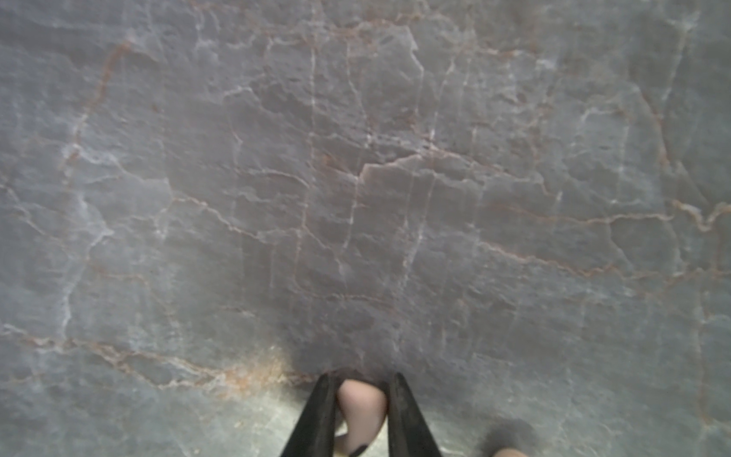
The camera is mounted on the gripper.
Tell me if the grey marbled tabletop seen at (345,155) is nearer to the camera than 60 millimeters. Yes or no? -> no
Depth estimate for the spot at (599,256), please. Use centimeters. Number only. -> 9.1
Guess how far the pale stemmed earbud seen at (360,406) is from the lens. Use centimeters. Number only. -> 9.3
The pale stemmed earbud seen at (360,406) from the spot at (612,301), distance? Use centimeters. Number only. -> 8.5
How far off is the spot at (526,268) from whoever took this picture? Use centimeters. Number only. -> 9.2
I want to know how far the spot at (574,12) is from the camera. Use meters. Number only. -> 0.081
